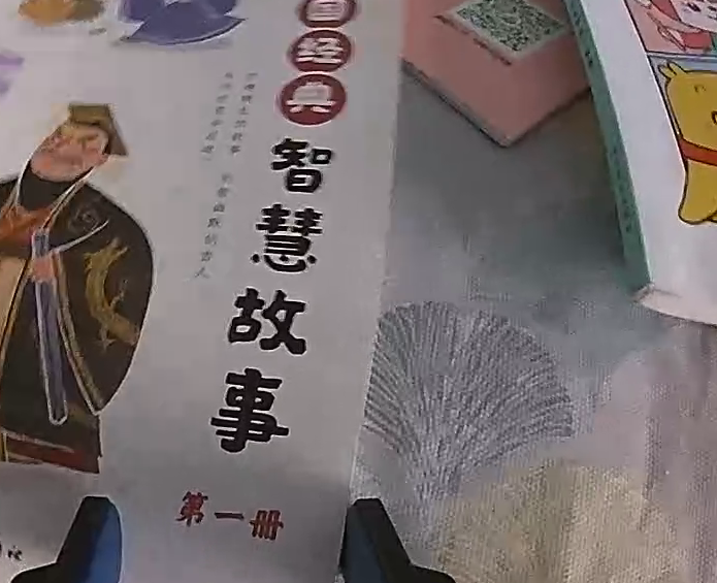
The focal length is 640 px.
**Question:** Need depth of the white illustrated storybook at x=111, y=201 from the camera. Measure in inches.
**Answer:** Roughly 5.7 in from the viewpoint.

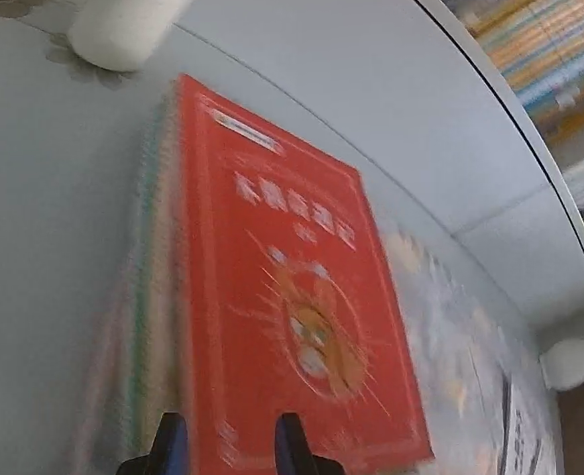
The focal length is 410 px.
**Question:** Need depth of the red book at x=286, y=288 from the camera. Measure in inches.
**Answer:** Roughly 7.6 in from the viewpoint.

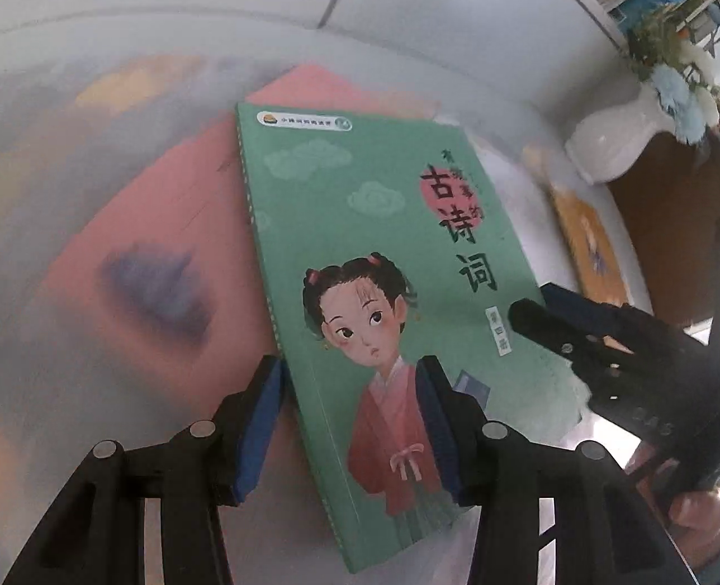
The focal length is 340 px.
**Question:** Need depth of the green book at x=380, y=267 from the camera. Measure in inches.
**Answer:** Roughly 5.8 in from the viewpoint.

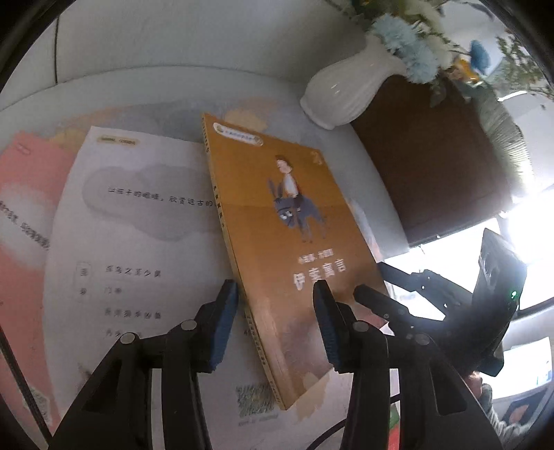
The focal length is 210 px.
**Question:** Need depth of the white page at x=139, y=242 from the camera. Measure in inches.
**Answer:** Roughly 4.2 in from the viewpoint.

